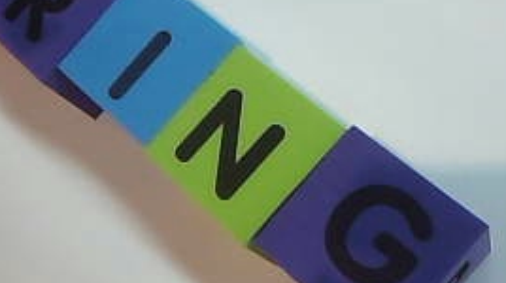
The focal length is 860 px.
Going by the image alone, is the blue block at (x=155, y=46) on the right or the left of the purple block at (x=365, y=234)?
Left.

Is the blue block at (x=155, y=46) slimmer than 2 cm? True or false?
False.

From what you can see on screen, is the blue block at (x=155, y=46) up or down from the purple block at (x=365, y=234)?
Up.

